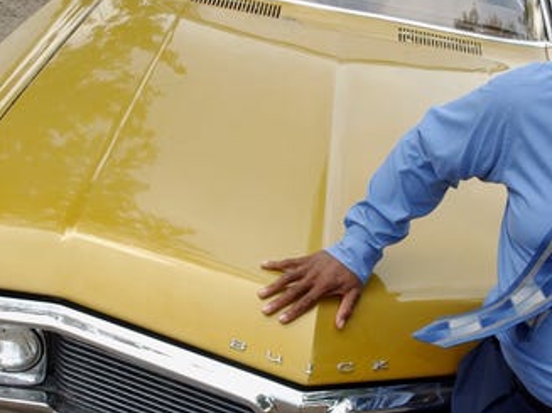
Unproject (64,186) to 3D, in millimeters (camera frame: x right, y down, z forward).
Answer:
(-516, -50, 2153)

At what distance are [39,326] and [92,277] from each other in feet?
0.50

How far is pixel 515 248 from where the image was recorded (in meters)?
1.72

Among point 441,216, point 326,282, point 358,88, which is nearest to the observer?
point 326,282

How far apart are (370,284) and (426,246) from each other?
232mm

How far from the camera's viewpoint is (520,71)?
1.76 metres

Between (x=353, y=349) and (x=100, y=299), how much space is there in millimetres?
577

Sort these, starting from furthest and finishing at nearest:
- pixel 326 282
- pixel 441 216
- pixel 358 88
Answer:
pixel 358 88 > pixel 441 216 > pixel 326 282

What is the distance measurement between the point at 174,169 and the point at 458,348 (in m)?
0.86

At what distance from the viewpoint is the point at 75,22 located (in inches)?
118

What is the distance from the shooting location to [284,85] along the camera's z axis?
8.82 ft

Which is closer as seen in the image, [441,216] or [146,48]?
[441,216]

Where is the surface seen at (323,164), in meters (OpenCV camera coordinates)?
(0.13, -0.12, 2.31)

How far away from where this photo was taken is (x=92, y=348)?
196cm

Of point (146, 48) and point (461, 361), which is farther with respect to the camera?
point (146, 48)

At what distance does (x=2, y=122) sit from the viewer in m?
2.39

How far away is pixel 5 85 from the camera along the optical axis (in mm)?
2593

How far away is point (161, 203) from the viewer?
2.11 metres

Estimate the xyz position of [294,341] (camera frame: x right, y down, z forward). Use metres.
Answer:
(0.04, 0.30, 1.85)

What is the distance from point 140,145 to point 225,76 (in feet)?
1.62

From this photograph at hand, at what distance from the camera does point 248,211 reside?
6.94 ft

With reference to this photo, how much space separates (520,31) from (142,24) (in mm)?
1535
